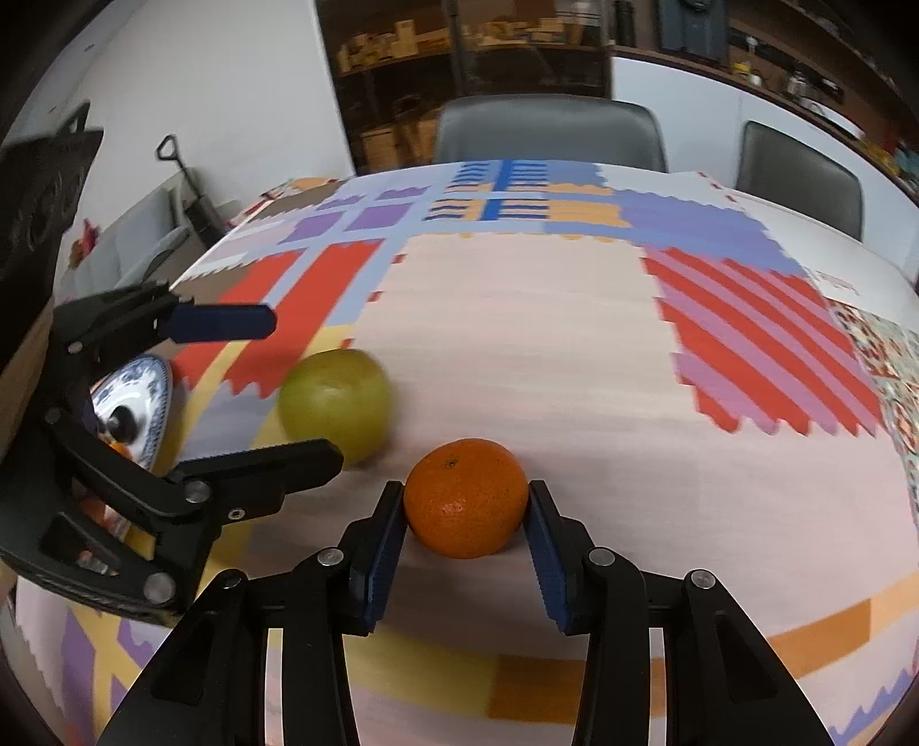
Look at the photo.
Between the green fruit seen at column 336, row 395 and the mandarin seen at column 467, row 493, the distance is 59 millimetres.
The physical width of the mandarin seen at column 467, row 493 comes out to 38 millimetres.
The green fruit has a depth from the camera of 121 millimetres.
